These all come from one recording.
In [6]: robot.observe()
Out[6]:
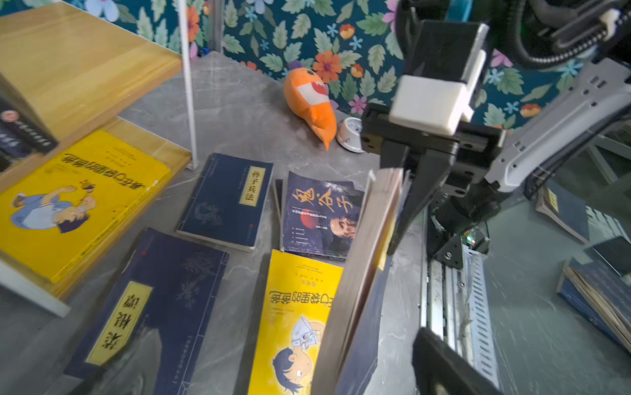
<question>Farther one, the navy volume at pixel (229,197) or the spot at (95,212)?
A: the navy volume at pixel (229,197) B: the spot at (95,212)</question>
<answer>A</answer>
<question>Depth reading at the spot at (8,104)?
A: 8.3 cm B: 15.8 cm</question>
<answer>B</answer>
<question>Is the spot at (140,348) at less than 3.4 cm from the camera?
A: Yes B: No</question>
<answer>B</answer>
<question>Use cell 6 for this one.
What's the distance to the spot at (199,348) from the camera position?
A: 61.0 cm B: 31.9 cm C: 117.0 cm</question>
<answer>B</answer>
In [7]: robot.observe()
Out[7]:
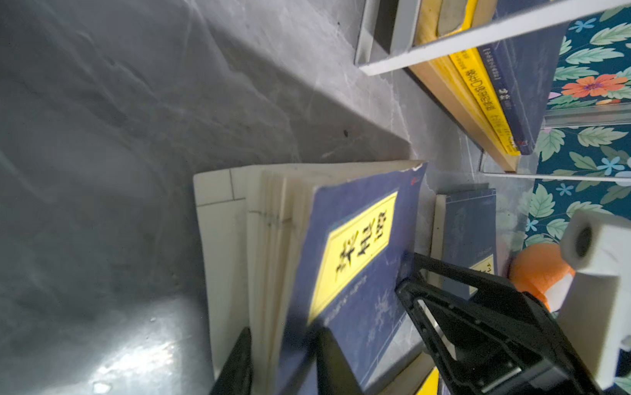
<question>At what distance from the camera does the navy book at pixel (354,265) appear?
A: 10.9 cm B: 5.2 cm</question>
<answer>A</answer>
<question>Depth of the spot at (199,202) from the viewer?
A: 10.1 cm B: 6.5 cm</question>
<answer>A</answer>
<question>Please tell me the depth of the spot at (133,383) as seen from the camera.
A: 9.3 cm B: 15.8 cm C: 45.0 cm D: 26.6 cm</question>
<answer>A</answer>
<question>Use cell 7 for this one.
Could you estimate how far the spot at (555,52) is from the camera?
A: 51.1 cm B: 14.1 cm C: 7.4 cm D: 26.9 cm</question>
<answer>D</answer>
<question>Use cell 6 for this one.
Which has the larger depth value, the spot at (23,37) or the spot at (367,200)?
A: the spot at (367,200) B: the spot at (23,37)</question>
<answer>B</answer>
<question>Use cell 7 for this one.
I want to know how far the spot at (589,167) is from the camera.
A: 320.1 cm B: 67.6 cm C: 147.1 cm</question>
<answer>B</answer>
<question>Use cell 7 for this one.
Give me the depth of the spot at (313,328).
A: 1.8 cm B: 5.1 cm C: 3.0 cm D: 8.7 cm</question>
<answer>D</answer>
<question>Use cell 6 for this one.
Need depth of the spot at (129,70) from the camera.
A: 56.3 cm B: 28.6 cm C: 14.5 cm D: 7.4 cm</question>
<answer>B</answer>
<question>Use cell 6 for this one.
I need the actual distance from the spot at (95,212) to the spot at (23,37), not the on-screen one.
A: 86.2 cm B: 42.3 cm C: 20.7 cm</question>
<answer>C</answer>
